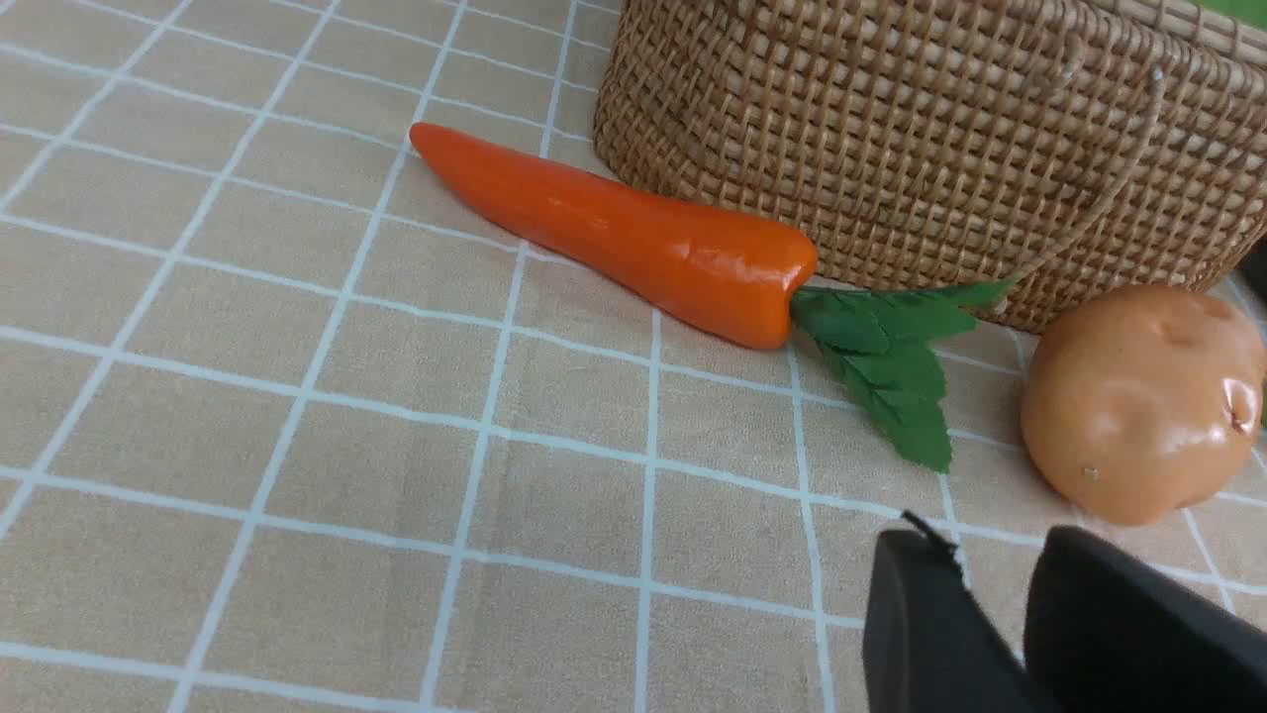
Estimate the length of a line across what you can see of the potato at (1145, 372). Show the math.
True size ≈ 8.3 cm
Edges: (1130, 525), (1154, 285)
Size in the image = √((1154 - 1130)² + (525 - 285)²) = 241 px
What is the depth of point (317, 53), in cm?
36.3
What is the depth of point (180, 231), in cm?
27.1
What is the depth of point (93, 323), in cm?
23.8
